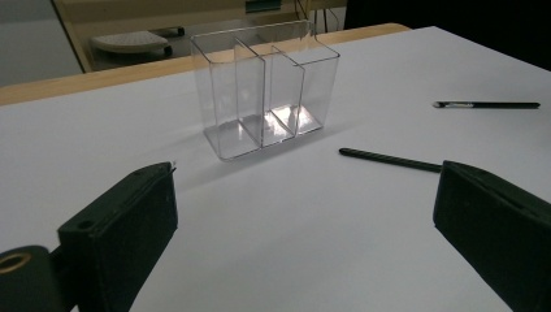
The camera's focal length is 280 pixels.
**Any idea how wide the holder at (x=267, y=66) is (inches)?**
5.2

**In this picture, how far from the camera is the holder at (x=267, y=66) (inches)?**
9.0

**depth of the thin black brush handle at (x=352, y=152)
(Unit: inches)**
11.4

